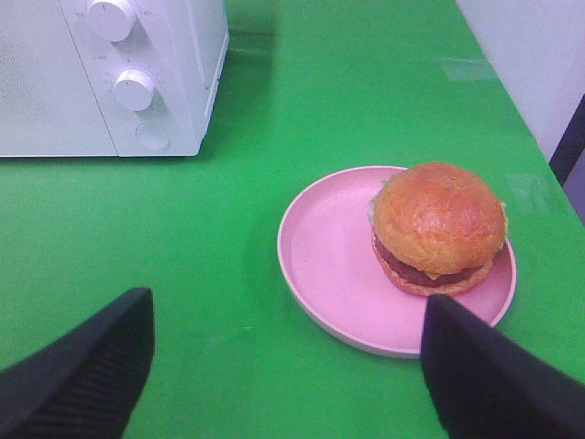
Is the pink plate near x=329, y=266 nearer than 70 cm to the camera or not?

yes

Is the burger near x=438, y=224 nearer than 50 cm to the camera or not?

yes

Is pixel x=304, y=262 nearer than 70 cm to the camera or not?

yes

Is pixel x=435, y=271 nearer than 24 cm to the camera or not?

no

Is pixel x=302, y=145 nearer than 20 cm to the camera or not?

no

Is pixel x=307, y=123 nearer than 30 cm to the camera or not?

no

